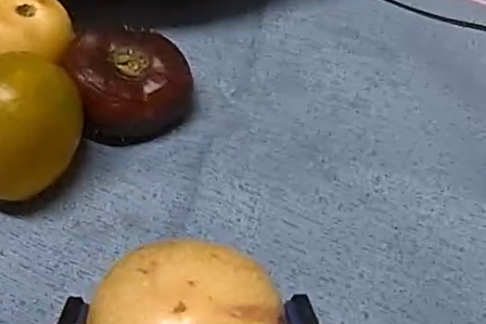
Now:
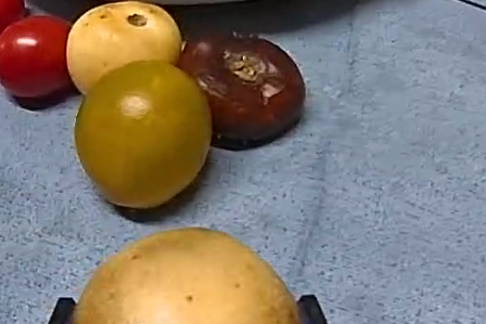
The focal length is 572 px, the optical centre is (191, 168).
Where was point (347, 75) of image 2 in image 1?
[245, 73]
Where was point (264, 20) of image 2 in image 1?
[168, 14]
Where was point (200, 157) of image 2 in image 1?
[68, 152]
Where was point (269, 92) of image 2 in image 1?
[150, 88]
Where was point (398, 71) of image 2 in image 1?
[301, 71]
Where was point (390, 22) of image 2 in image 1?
[303, 20]
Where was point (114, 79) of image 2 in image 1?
out of view
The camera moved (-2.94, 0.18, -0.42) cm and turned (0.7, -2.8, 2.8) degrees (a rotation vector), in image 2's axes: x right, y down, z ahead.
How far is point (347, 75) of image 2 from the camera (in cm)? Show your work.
In image 1: (245, 73)
Lens distortion: too large to triangulate
Depth by eye ≈ 20.0 cm
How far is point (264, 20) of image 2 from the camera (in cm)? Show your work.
In image 1: (168, 14)
Lens distortion: small
Corrected for the turn = (168, 14) rotated by (-0.7, 2.8, -2.8) degrees = (189, 22)
Disparity in x = 189 − 264 = -75 px
Pixels from centre = 189 − 191 = -2 px
Depth = (focal length × move right − pixels from centre × move ahead) / disparity = (572 × (-2.94) − (-2) × (-0.42)) / (-75) = (-1681.68 − 0.84) / (-75) = -1682.52 / (-75) = 22.4 cm
